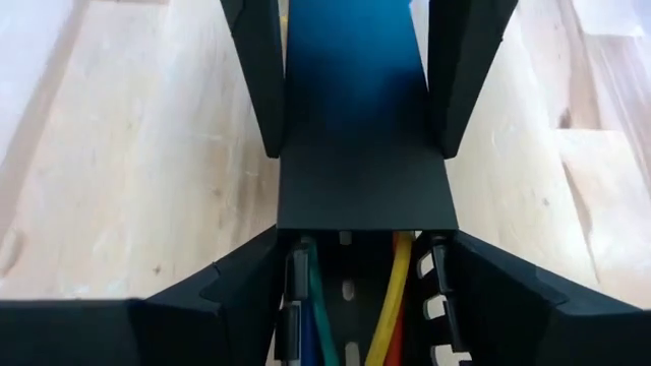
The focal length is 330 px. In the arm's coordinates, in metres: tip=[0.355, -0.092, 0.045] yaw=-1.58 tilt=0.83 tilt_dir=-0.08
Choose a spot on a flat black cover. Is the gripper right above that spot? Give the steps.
Flat black cover: at (362, 183)
Going straight down, the gripper lands at: (359, 243)
Error right in the picture ≈ -0.001 m
Error up in the picture ≈ 0.012 m
Picture right, in the arm's axes = (cos(yaw), sin(yaw)) = (cos(-1.58), sin(-1.58)) = (-0.009, -1.000)
Picture up, in the arm's axes = (-sin(yaw), cos(yaw)) = (1.000, -0.009)
Move = error right × picture right + error up × picture up = -0.001 × (-0.009, -1.000) + 0.012 × (1.000, -0.009) = (0.012, 0.001) m
Goal = tip + move = (0.355, -0.092) + (0.012, 0.001) = (0.367, -0.091) m
Length of the move = √(0.012² + 0.001²) = 0.012 m
Lined up (within 0.02 m)? 0.012 < 0.02, so yes
